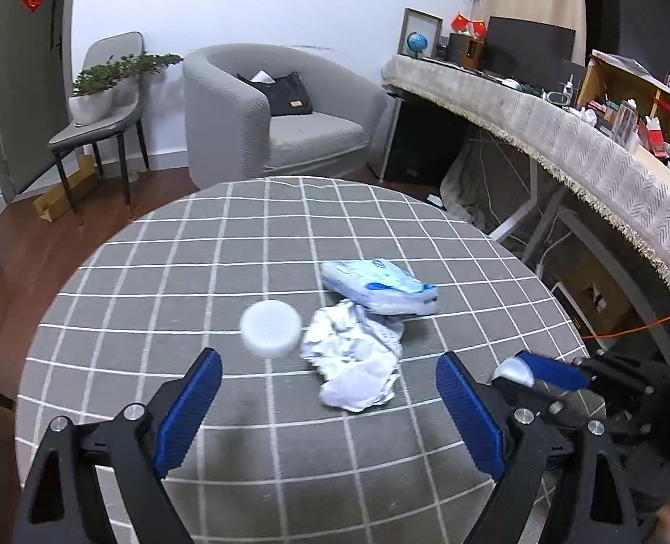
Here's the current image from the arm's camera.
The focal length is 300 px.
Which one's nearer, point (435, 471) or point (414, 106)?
Point (435, 471).
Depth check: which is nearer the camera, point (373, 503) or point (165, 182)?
Point (373, 503).
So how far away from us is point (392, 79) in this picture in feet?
4.3 feet.
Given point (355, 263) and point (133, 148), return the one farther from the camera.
Point (133, 148).
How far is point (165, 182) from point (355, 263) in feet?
4.8 feet.
